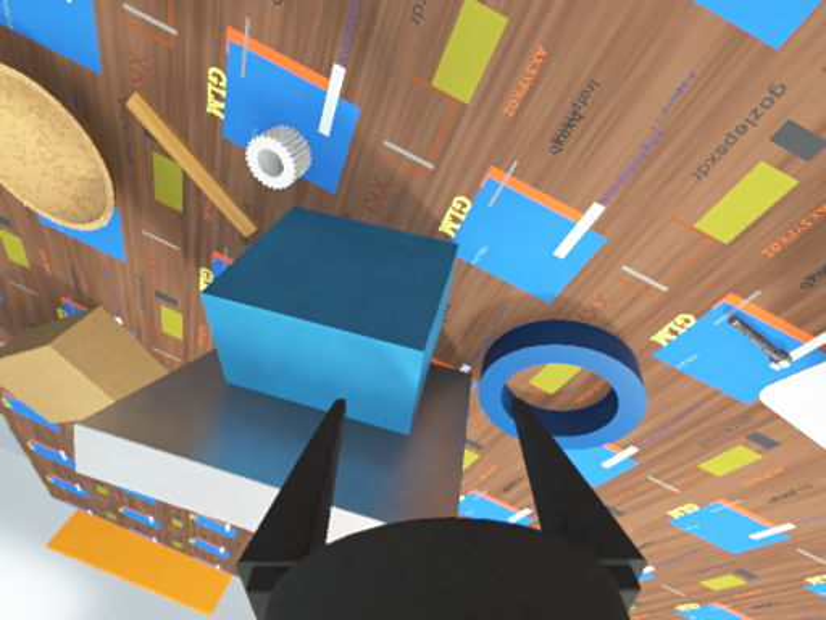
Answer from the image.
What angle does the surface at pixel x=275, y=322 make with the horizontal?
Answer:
1°
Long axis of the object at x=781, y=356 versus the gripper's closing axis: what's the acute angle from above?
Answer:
32°
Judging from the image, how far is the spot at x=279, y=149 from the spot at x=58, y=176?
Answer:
19.0 centimeters
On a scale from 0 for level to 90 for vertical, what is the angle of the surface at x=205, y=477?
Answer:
25°
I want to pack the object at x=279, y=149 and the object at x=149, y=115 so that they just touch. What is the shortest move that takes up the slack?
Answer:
4.3 centimeters
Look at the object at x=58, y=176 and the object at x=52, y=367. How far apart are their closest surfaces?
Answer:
11.6 centimeters
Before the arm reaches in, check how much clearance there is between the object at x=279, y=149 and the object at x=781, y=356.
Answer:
25.6 centimeters
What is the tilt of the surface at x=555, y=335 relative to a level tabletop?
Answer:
90°
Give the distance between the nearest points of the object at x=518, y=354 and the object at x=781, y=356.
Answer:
5.3 centimeters
